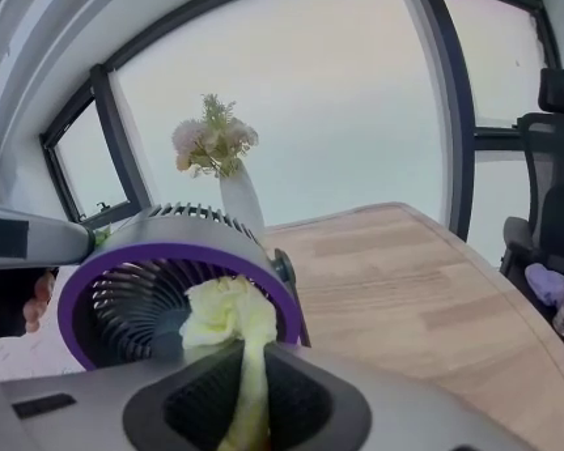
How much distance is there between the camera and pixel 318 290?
27.4 cm

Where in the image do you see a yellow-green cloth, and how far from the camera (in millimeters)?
(225,319), 98 millimeters

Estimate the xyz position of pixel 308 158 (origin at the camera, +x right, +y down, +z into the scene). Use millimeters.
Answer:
(121, -302, 882)

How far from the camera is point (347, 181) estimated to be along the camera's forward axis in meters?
0.894

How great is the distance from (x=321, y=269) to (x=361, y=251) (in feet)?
0.285

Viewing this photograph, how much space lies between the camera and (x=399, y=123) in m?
0.773

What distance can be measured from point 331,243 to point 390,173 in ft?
2.180

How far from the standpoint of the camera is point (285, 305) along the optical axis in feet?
0.357

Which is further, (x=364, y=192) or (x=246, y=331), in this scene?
(x=364, y=192)

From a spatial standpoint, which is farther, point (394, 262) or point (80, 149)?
point (80, 149)

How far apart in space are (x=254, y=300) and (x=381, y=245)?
0.319 metres

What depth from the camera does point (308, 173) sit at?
2.965 feet

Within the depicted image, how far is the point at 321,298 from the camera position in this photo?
0.258 metres

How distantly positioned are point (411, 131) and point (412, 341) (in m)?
0.925

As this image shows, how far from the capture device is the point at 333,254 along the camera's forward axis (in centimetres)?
35.8

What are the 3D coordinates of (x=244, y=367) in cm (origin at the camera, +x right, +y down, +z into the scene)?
(-1.9, 7.6, 8.8)

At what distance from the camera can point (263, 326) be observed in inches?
3.88

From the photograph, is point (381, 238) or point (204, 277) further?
point (381, 238)
